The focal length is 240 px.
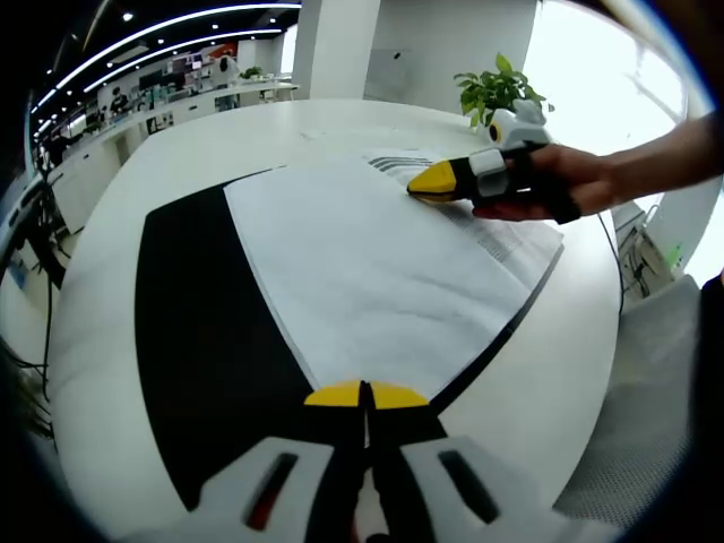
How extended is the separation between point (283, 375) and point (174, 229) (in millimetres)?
192

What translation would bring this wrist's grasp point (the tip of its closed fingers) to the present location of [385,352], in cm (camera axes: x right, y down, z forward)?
(0.8, -1.1, 2.0)

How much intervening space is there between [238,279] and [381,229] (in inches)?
5.04

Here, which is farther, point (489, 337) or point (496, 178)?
point (496, 178)

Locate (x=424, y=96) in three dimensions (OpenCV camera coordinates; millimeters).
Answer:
(735, -2154, 2296)

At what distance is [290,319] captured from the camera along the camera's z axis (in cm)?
14.2

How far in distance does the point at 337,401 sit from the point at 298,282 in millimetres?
94

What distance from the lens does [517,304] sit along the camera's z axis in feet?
0.554

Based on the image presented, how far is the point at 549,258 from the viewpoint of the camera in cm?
22.2

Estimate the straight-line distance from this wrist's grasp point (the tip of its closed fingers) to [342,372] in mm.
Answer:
18

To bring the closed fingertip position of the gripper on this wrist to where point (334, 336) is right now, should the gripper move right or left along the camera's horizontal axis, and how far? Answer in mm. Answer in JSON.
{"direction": "left", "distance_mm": 22}

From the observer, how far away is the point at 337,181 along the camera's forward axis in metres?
0.262

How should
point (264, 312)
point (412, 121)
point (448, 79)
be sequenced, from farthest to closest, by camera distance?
1. point (448, 79)
2. point (412, 121)
3. point (264, 312)

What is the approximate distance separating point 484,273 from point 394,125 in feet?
1.801

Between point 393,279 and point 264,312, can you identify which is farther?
point 393,279

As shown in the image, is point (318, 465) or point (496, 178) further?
point (496, 178)

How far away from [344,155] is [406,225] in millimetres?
175

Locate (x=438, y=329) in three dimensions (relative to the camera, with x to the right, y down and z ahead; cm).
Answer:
(4.8, 3.8, 14.9)

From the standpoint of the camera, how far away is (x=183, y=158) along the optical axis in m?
0.309

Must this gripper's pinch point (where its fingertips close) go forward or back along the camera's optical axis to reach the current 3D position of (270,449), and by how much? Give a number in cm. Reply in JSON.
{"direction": "back", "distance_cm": 6.2}

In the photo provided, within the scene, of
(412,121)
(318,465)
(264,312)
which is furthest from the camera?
(412,121)

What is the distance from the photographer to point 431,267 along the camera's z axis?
185 mm

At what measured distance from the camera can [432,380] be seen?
126 millimetres

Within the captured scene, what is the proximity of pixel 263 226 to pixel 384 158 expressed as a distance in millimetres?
213

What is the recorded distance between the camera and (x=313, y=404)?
8.7 cm

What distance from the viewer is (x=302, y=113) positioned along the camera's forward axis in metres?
0.564

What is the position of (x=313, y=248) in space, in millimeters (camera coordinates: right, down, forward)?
(-41, -19, 186)
